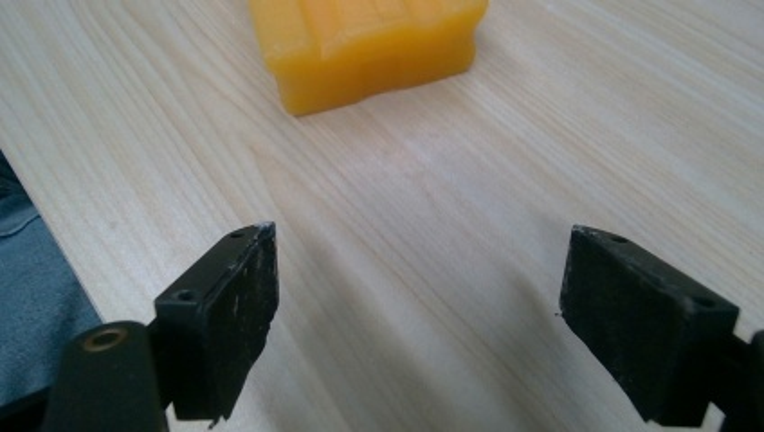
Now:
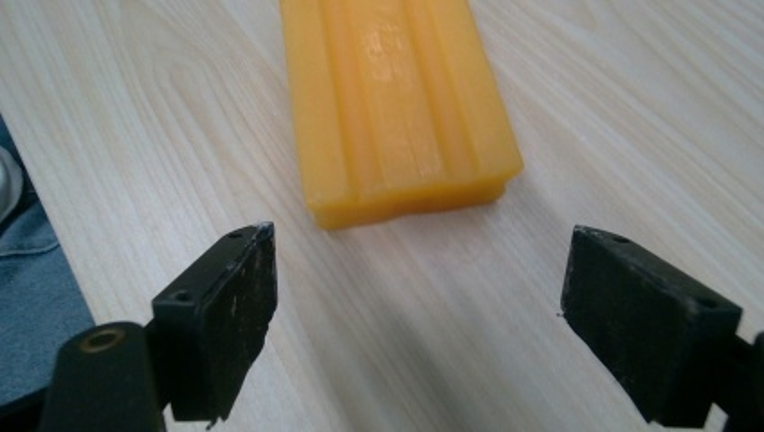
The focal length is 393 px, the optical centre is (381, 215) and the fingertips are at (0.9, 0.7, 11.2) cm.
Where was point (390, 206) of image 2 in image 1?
[355, 67]
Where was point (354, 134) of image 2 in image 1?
out of view
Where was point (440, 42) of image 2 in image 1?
out of view
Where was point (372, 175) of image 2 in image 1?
[330, 19]
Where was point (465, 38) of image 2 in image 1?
out of view
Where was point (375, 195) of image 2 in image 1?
[337, 46]
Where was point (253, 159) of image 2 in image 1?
[215, 66]
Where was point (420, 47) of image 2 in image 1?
out of view
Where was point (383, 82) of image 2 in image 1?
out of view
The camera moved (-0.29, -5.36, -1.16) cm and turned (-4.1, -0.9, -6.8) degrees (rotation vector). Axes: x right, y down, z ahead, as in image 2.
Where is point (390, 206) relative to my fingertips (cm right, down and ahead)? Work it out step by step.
In image 1: (355, 67)
Lens distortion: small
With the camera's turn undone = (355, 67) rotated by (4.1, 0.9, 6.8) degrees = (380, 32)
Disparity in y = 32 - 206 = -174 px
Pixels from centre = 32 - 215 = -183 px
Depth = (focal length × move down - pixels from centre × move ahead) / disparity = (393 × (-5.36) - (-183) × (-1.16)) / (-174) = (-2106.48 - 212.28) / (-174) = -2318.76 / (-174) = 13.3 cm
Right of the camera = (x - centre x) × depth / focal length = (390 - 381) × 13.3 / 393 = 0.3 cm
Down from the camera = (y - centre y) × depth / focal length = (206 - 215) × 13.3 / 393 = -0.3 cm
From the fingertips = (right, down, depth) - fingertips = (0.3, -0.3, 13.3) - (0.9, 0.7, 11.2) = (-0.6, -1.0, 2.1) cm
Between the fingers? no
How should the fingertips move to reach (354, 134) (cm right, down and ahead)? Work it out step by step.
In image 1: out of view, so can't triangulate
Estimated depth ≈ 12.9 cm
Right of the camera = (x - centre x) × depth / focal length = (354 - 381) × 12.9 / 393 = -0.9 cm
Down from the camera = (y - centre y) × depth / focal length = (134 - 215) × 12.9 / 393 = -2.7 cm
From the fingertips = (right, down, depth) - fingertips = (-0.9, -2.7, 12.9) - (0.9, 0.7, 11.2) = (-1.8, -3.4, 1.7) cm
Between the fingers? no
